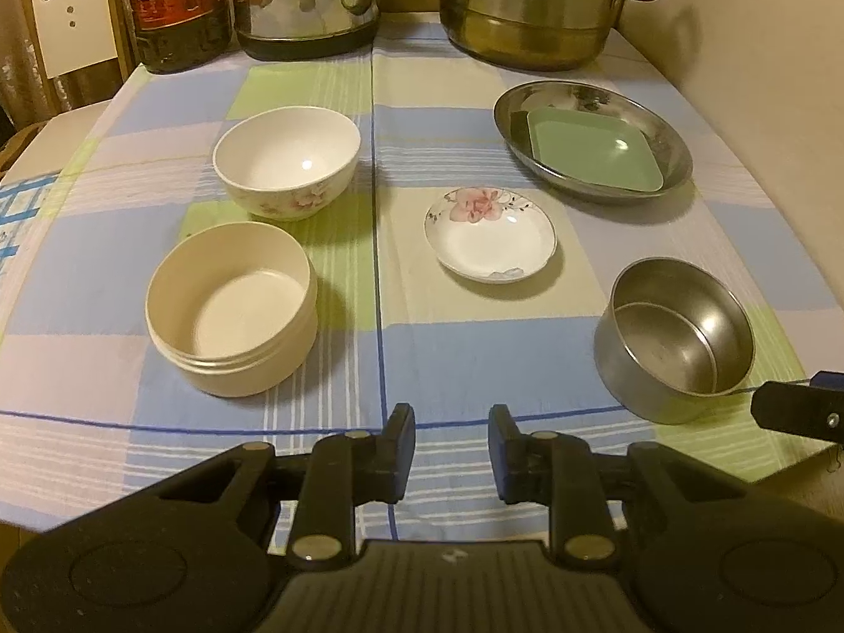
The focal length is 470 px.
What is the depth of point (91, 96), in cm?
121.0
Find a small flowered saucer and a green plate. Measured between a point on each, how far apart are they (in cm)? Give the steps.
Small flowered saucer: at (484, 233), depth ≈ 38.6 cm
Green plate: at (595, 149), depth ≈ 47.9 cm
Offset in the image plane ≈ 17.2 cm
Depth offset = 47.9 - 38.6 = 9.3 cm
Total distance = √(offset in the image plane² + depth offset²) = √(17.2² + 9.3²) = 19.6 cm
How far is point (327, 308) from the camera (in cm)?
33.2
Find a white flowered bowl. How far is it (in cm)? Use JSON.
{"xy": [283, 163], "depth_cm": 38.8}
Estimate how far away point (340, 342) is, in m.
0.316
